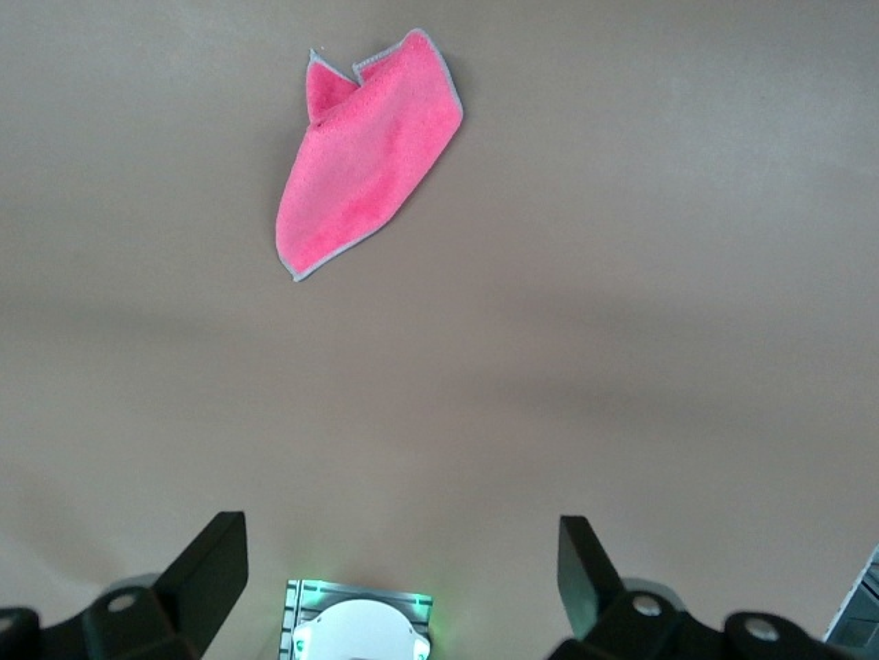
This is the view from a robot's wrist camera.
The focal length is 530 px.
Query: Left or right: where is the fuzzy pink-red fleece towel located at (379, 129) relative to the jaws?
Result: left
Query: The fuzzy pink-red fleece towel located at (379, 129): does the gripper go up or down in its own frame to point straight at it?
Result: up
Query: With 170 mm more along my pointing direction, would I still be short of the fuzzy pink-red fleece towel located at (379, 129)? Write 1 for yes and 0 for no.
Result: 1
